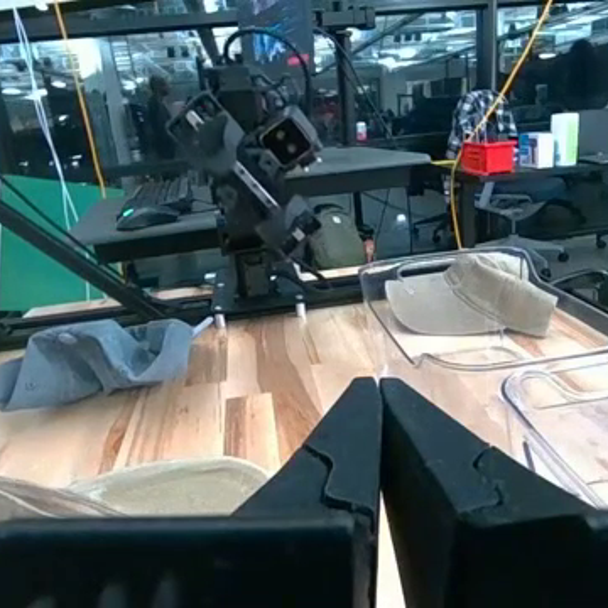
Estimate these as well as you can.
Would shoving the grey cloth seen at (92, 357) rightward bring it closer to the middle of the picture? yes
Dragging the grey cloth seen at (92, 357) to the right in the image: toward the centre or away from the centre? toward the centre
